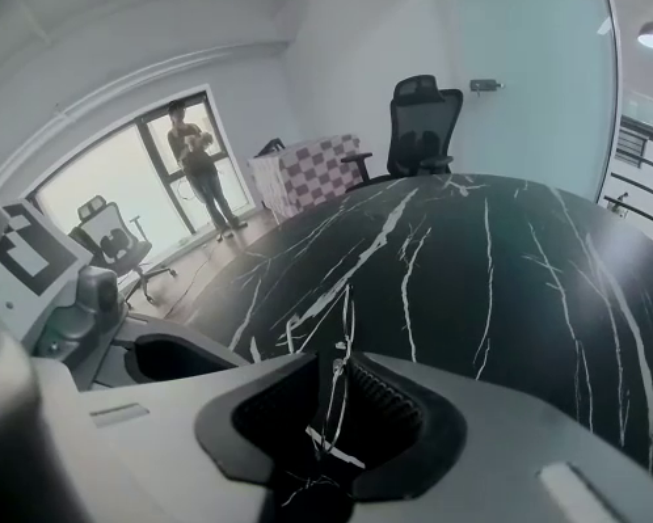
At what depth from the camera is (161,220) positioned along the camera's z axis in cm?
217.6

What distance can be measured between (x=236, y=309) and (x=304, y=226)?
0.655 feet

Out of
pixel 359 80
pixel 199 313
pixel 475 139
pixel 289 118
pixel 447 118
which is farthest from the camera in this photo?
pixel 289 118

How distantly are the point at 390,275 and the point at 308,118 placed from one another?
282.5 cm

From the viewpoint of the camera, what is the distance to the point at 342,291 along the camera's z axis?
0.715ft

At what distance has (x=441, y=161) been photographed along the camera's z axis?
75.3 centimetres

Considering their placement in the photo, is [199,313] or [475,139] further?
[475,139]

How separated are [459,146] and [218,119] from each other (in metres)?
2.730

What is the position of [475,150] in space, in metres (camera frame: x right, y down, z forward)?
(1.065, -0.804, 1.071)

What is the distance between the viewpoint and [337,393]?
13.6 centimetres

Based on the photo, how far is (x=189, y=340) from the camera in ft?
0.424

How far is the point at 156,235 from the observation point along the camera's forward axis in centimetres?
219.2

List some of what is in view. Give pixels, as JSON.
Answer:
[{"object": "person", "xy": [196, 163]}]

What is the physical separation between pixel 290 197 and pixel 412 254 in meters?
1.116

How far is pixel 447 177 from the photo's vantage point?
395mm

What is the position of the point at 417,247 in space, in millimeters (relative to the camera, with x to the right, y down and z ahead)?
(119, -19, 240)

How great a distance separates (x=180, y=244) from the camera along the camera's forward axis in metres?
2.319
